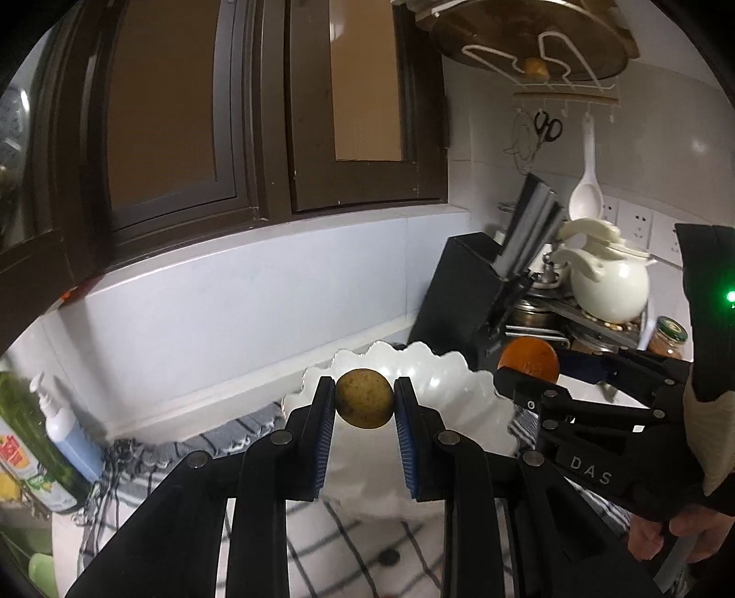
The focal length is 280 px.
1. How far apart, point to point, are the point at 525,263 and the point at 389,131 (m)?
approximately 0.353 m
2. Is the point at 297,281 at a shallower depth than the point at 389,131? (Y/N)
Y
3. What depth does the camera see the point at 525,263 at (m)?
approximately 0.343 m
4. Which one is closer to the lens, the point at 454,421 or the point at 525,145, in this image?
the point at 454,421
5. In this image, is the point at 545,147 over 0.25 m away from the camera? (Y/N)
Y
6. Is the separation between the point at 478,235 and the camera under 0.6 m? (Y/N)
Y
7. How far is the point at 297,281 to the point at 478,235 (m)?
approximately 0.282 m
